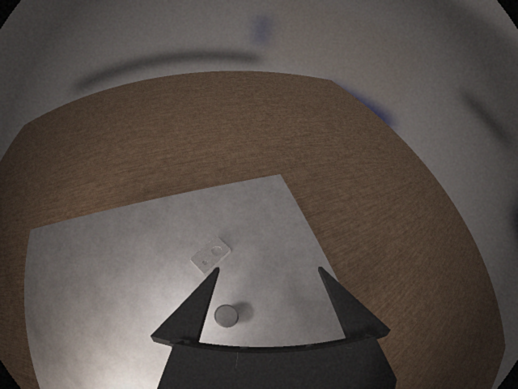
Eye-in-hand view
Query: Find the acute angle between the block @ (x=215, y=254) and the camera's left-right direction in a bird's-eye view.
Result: Approx. 50 deg
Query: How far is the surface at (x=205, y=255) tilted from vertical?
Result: Approx. 89 deg
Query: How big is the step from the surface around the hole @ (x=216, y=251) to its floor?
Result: Approx. 6 millimetres
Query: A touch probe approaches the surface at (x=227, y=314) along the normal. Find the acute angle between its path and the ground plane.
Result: Approx. 90 deg
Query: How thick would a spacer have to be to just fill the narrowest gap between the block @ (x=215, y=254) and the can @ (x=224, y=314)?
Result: Approx. 104 millimetres
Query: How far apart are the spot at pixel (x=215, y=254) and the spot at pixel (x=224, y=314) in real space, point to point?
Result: Approx. 206 millimetres
